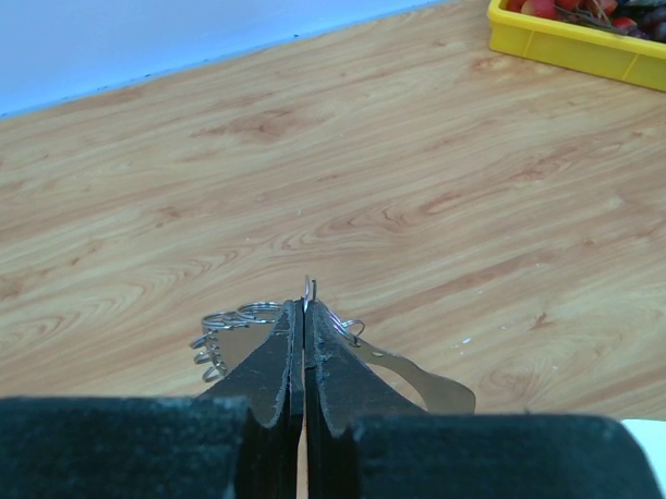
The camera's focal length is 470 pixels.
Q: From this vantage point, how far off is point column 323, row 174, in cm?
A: About 55 centimetres from the camera.
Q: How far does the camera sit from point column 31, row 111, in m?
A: Close to 0.64 metres.
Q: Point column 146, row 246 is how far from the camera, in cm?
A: It's roughly 50 centimetres from the lens.
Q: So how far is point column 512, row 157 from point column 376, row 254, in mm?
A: Looks like 211 millimetres.
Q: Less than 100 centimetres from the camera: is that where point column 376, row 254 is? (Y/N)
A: Y
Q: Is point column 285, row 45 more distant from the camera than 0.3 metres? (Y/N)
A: Y
